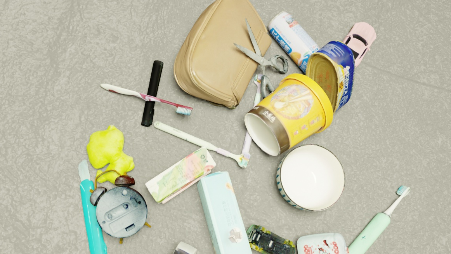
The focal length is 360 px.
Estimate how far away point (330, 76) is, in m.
0.633
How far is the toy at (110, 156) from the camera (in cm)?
63.5
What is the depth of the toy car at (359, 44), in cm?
73.9
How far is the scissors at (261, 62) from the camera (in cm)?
66.4
